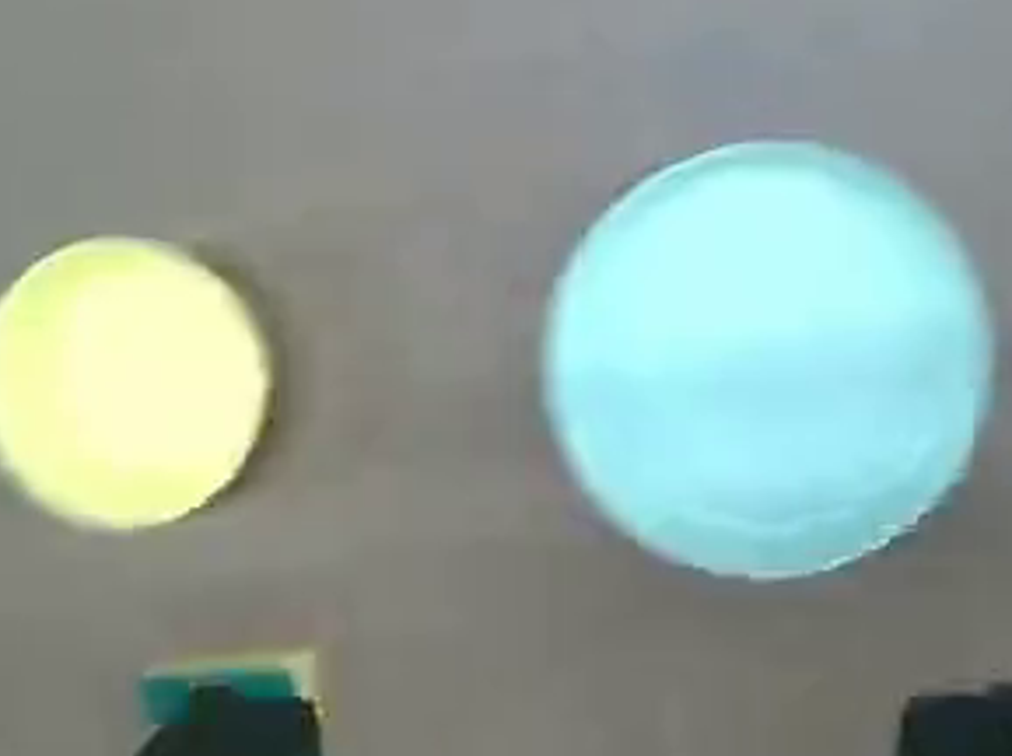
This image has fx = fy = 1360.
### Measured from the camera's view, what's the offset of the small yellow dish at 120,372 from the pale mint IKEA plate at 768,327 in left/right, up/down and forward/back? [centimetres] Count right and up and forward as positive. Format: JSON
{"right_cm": -28.5, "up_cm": -2.0, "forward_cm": 1.1}

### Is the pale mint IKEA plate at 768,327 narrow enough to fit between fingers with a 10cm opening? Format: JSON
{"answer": false}

